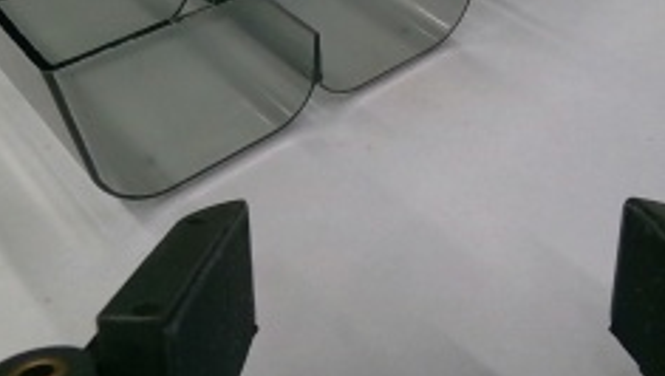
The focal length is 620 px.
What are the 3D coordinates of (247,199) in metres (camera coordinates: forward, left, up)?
(0.152, 0.020, -0.003)

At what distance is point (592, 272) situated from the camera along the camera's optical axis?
137 millimetres

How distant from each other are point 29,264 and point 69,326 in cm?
2.0

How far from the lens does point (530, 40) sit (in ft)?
0.639

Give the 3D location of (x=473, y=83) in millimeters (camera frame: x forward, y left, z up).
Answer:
(181, -43, 31)

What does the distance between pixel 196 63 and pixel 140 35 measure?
1.5cm

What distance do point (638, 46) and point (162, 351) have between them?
7.30 inches

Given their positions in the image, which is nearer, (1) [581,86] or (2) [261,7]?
(2) [261,7]

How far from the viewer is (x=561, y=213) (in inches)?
5.84

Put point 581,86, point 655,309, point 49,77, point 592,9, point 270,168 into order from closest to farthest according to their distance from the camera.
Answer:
point 655,309 < point 49,77 < point 270,168 < point 581,86 < point 592,9

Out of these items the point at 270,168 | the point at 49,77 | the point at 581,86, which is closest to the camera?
the point at 49,77

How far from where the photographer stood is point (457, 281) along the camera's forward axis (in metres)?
0.136

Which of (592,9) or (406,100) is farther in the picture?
(592,9)

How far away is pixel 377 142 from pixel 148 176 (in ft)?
0.192

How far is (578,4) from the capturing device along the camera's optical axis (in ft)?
0.688

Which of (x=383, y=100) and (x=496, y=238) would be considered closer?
(x=496, y=238)

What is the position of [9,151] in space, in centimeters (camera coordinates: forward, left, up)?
(16.3, 8.2, 0.9)

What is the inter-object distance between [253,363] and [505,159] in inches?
3.28

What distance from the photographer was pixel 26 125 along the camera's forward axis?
0.555 ft

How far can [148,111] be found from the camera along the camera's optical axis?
13.1 centimetres

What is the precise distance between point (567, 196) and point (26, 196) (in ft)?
0.435

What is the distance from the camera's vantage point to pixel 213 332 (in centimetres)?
7.7

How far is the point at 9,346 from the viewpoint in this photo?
12.8cm
